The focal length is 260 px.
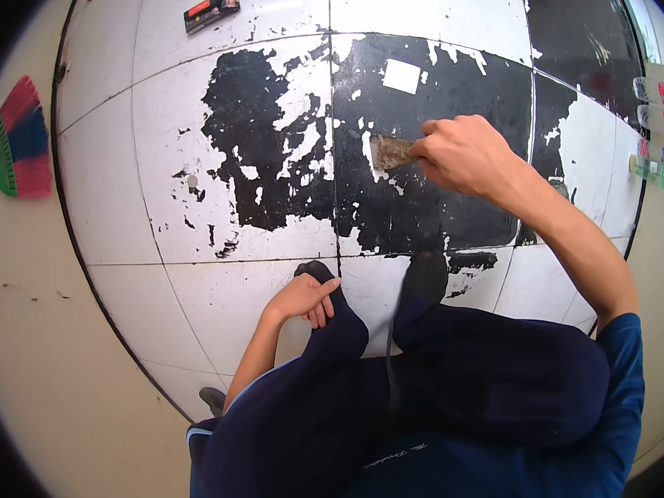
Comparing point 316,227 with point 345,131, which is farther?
point 316,227

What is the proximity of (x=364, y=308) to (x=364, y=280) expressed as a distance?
0.07 meters

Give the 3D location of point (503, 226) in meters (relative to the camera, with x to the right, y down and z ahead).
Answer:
(0.363, -0.047, 0.449)

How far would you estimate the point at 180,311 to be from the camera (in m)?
0.56

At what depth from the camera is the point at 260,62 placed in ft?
1.03

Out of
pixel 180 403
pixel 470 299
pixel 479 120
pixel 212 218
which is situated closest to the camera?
pixel 479 120

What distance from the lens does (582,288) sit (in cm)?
18.1

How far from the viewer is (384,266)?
1.606 feet

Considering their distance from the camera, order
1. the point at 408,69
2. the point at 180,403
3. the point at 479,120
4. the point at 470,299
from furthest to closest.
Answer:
the point at 180,403, the point at 470,299, the point at 408,69, the point at 479,120

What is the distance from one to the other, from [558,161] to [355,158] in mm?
475

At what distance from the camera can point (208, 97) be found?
0.34 metres

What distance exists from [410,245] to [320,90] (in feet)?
1.05

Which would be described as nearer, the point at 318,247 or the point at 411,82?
the point at 411,82

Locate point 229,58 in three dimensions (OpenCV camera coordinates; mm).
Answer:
(-177, -311, 308)

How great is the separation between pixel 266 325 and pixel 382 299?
254 millimetres

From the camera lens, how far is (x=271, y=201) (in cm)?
42.8

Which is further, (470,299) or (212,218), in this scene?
(470,299)

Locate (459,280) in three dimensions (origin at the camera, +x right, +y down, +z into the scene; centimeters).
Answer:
(28.2, 7.2, 51.5)

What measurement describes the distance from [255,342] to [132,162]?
1.452 ft

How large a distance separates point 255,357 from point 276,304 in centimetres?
9.4

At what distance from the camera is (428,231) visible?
45.3cm

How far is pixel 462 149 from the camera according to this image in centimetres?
19.9

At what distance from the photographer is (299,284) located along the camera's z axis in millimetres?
426
